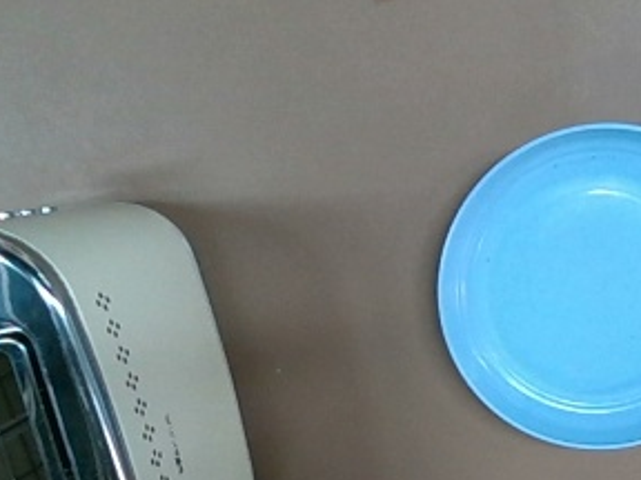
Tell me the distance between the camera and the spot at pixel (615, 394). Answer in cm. about 52.0 centimeters
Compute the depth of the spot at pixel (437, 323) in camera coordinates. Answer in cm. about 54.5 centimeters
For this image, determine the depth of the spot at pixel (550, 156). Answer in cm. about 50.7 centimeters
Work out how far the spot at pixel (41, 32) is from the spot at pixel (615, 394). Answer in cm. about 41.4 centimeters
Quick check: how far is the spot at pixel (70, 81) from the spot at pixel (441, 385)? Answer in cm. about 29.4 centimeters
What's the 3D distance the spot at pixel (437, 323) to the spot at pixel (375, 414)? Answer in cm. about 7.4 centimeters
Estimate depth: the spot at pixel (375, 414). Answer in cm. about 55.9 centimeters
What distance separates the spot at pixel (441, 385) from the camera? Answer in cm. about 54.8 centimeters
